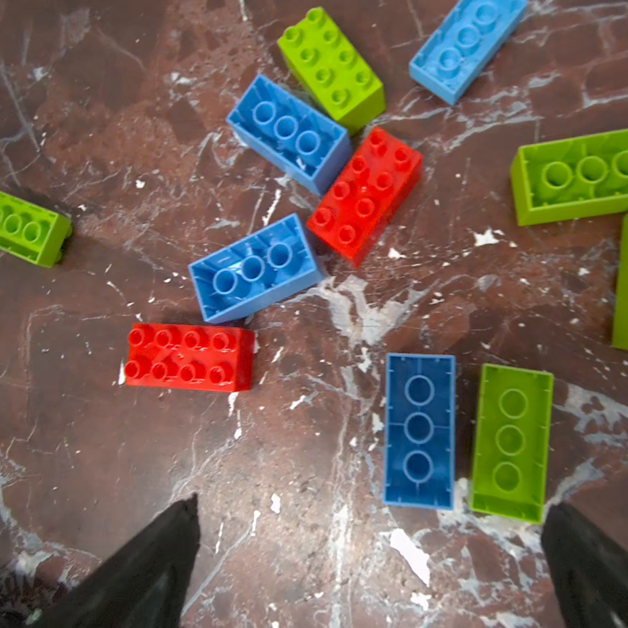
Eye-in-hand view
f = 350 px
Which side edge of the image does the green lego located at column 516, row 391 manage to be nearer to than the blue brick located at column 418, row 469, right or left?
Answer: right
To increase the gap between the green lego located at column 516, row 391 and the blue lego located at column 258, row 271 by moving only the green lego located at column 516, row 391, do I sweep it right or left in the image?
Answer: right
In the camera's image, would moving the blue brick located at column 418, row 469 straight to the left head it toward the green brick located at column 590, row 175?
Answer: no
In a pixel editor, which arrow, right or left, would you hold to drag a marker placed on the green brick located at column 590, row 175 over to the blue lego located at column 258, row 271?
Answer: left
